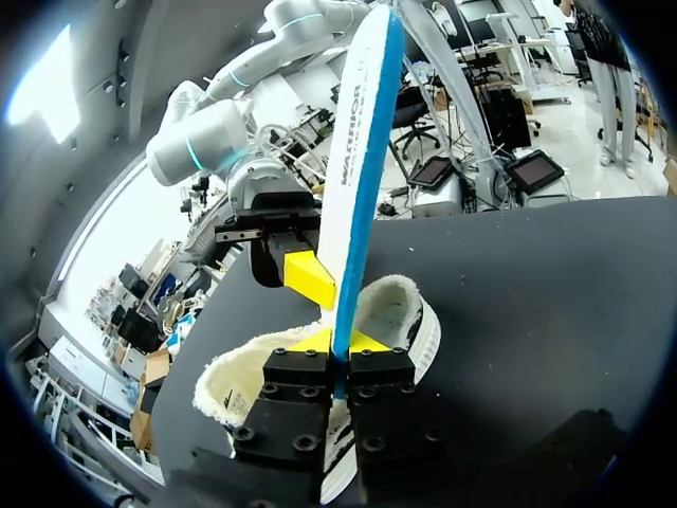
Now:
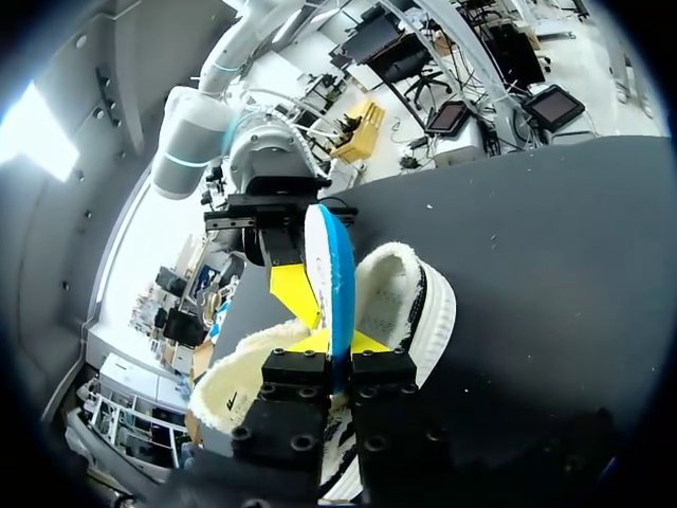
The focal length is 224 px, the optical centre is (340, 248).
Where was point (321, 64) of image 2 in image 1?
[321, 97]
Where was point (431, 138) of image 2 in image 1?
[412, 189]
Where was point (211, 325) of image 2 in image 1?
[169, 334]
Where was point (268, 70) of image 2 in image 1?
[271, 92]
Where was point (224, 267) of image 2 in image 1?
[191, 279]
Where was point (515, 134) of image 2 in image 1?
[493, 194]
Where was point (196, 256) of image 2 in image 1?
[163, 262]
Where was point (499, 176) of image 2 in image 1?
[473, 230]
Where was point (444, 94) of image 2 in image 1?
[433, 149]
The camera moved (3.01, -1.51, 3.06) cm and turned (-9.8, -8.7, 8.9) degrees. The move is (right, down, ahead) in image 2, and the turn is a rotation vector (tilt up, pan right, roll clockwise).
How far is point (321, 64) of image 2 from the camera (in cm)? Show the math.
In image 1: (321, 97)
Lens distortion: too large to triangulate
Depth by eye ≈ 461.6 cm
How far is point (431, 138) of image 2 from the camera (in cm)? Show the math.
In image 1: (412, 189)
Lens distortion: too large to triangulate
Depth by eye ≈ 148.1 cm
